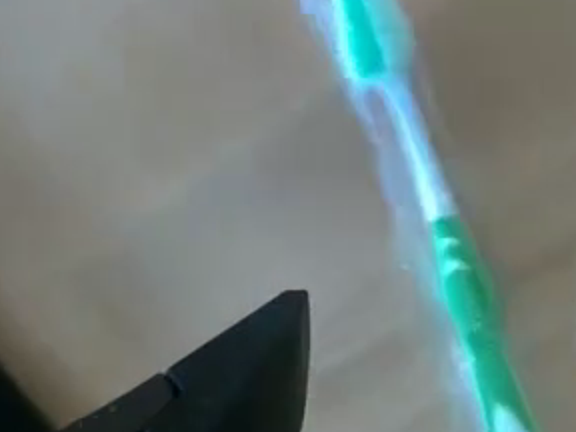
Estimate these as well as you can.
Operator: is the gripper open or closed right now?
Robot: can't tell, too little of it in view
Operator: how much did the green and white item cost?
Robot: can't tell from a photo
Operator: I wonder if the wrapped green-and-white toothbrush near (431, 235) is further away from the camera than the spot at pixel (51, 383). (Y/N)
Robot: N
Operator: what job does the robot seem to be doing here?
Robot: It looks like it's moving in to pick up a wrapped toothbrush.
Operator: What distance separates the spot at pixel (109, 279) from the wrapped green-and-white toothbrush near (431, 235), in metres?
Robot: approximately 0.092 meters
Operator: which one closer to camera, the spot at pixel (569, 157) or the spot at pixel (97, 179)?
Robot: the spot at pixel (569, 157)
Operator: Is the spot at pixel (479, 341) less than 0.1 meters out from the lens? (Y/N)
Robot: N
